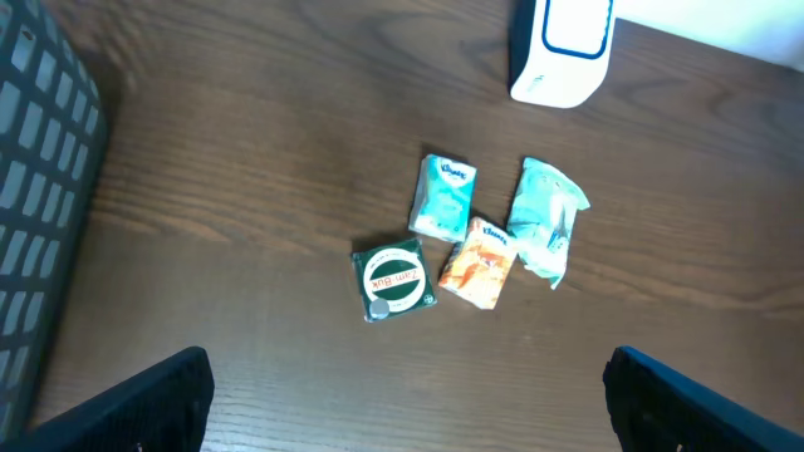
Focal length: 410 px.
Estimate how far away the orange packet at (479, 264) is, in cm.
38.9
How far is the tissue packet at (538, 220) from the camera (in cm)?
39.7
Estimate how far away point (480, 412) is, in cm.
38.1
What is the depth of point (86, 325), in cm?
32.5
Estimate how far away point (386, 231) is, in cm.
39.4
